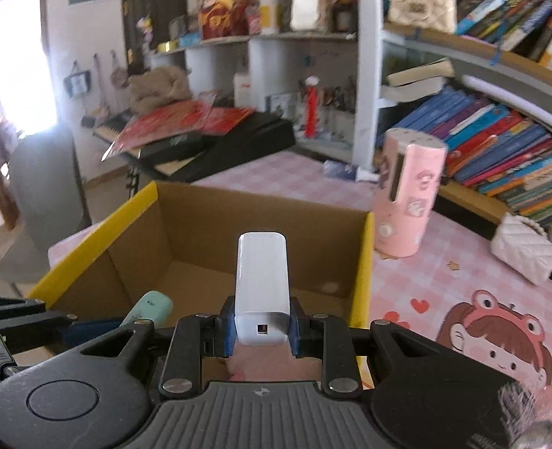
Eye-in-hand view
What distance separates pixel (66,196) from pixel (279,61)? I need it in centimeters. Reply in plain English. Between pixel (66,196) and pixel (279,61), the distance is 93.7 cm.
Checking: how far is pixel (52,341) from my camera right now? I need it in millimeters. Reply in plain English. Seen from the camera, pixel (52,341) lies at a depth of 115 mm.
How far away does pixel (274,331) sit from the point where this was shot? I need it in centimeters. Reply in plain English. Pixel (274,331) has a depth from the camera of 11.9 cm.
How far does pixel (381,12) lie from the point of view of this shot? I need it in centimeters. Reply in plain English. The distance from the camera to pixel (381,12) is 38.0 cm.
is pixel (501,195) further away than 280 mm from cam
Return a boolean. True
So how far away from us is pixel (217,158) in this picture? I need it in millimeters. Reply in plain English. From the lens, pixel (217,158) is about 599 mm away.
